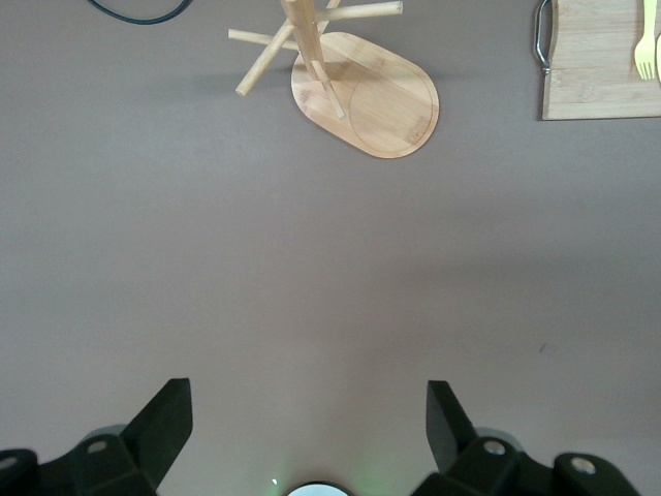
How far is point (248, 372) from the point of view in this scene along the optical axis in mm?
677

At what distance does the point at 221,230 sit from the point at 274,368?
0.805 ft

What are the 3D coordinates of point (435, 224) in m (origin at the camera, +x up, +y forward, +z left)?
(0.043, 0.616, -0.156)

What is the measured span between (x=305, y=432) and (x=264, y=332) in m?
0.198

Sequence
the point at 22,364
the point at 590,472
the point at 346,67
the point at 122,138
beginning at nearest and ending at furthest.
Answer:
the point at 590,472 → the point at 346,67 → the point at 122,138 → the point at 22,364

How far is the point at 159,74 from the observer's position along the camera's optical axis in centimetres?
58.2

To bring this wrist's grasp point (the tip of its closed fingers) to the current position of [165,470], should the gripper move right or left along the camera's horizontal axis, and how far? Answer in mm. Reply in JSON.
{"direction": "left", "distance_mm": 44}

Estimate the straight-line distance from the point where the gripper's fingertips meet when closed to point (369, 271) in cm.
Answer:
47.6

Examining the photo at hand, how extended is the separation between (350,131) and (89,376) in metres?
0.602

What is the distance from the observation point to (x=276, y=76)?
57.9 cm

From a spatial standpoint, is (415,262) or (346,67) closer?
(346,67)

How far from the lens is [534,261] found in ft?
2.050

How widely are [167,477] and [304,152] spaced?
63.2 cm

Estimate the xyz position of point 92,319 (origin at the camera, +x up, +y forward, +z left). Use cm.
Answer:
(-11.2, 66.3, 40.3)

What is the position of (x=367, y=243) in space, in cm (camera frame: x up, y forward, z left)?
(1.4, 62.5, -5.2)

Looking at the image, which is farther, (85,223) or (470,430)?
(85,223)

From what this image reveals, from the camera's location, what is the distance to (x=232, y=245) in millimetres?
631

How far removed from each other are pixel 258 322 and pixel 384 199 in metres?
0.284

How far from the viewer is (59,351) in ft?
2.219

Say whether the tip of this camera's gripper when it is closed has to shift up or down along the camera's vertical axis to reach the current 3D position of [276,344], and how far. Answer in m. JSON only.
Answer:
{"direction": "down", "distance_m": 0.091}

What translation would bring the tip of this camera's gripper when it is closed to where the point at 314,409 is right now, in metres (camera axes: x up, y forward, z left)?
(-0.209, 0.524, 0.023)

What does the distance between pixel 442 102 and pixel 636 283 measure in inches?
16.57

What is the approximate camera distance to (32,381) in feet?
2.261

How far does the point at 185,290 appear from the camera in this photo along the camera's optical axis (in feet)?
2.128

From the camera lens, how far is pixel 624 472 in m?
0.698

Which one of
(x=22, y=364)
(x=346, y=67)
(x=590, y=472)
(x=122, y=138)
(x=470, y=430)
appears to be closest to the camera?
(x=590, y=472)

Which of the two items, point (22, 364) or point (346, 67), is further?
point (22, 364)
